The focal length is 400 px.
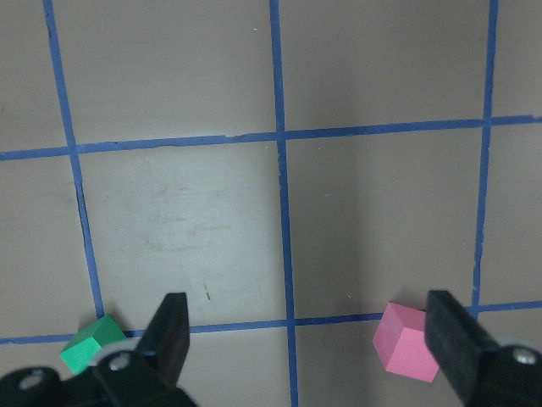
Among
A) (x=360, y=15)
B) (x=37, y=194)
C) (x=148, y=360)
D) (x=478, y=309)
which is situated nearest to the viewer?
(x=148, y=360)

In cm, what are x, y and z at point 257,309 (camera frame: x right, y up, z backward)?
(-2.5, -13.6, -50.6)

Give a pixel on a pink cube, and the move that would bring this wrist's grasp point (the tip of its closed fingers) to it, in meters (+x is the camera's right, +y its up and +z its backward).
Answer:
(406, 340), offset (0.137, -0.120, -0.295)

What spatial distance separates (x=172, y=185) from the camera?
46.6 centimetres

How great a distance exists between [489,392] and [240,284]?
431 millimetres

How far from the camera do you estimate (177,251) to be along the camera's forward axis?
0.485 m

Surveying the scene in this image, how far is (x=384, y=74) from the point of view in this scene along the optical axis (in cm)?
44.4

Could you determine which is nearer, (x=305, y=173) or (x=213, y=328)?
(x=305, y=173)

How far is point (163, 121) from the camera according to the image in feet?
1.474

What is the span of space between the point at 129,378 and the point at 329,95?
1.315 feet

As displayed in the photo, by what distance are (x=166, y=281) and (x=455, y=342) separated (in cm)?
42.4

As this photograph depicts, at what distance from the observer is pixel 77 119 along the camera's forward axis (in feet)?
1.463

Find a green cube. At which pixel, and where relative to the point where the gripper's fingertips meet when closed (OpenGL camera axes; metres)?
(91, 343), offset (-0.226, -0.125, -0.297)

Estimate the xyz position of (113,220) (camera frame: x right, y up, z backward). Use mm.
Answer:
(-196, -22, -474)

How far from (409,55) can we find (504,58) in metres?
0.108

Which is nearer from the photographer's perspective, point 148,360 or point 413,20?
point 148,360

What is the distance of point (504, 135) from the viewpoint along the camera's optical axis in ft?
1.519

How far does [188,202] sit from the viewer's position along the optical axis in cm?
47.1

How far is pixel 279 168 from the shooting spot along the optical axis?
0.465 meters
